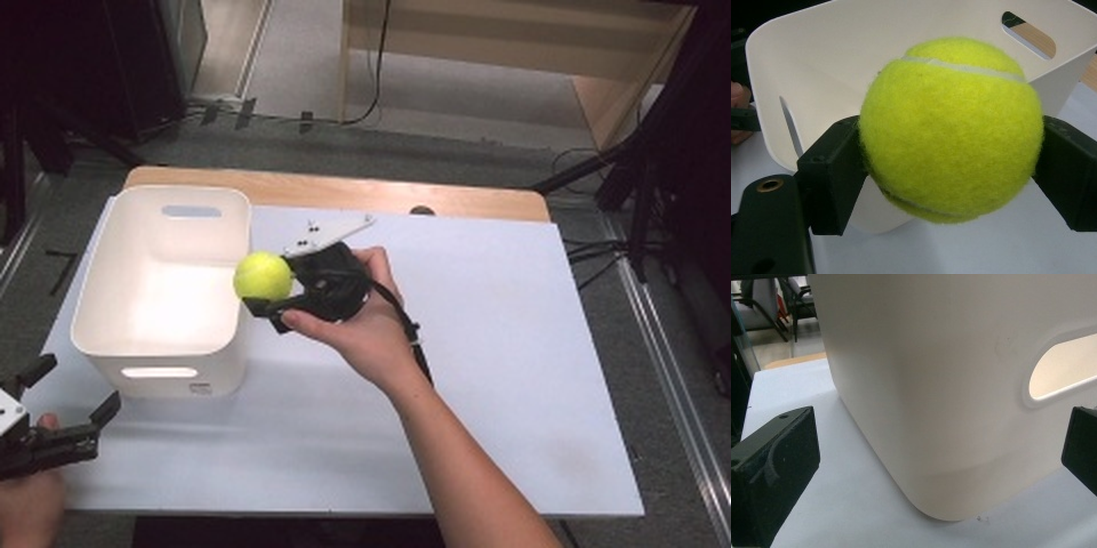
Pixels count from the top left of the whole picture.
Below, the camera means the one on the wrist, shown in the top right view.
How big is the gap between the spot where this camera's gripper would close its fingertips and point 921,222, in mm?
166

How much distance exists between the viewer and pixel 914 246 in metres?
0.243

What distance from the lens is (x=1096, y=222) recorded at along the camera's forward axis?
0.074m

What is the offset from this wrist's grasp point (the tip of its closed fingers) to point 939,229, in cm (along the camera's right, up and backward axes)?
(1.0, -8.7, -13.8)

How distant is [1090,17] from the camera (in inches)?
7.70

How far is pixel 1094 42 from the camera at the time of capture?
0.632 feet

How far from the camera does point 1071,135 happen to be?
0.264 feet

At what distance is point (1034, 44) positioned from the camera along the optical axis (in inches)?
17.62

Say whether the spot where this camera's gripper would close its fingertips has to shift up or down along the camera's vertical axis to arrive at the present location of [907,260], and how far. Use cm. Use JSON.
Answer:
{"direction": "down", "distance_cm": 11.1}

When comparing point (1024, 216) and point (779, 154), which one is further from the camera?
point (1024, 216)

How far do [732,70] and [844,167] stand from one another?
0.298m

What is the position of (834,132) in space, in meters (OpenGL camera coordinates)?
(-0.028, 0.001, -0.089)

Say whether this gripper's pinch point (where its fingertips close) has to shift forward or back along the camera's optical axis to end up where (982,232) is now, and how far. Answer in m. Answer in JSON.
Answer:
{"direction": "forward", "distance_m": 0.132}

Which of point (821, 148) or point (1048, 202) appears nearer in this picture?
point (821, 148)

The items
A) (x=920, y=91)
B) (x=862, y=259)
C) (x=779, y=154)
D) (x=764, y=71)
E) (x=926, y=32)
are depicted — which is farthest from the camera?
(x=926, y=32)

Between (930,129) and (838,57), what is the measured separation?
0.243m

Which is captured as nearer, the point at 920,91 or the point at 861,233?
the point at 920,91

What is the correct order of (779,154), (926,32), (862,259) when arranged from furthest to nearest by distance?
(926,32) → (862,259) → (779,154)

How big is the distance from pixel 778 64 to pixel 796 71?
0.021 metres

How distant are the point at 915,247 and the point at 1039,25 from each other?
0.843 ft

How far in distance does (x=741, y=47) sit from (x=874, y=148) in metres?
0.290

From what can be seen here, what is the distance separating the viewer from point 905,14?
285 mm

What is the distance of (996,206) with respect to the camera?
81mm

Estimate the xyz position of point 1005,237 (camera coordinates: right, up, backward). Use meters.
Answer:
(0.089, -0.099, -0.237)

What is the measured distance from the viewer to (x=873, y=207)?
0.188m

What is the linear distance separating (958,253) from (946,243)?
1.4 centimetres

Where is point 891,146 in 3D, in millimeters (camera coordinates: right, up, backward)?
(-7, -3, -77)
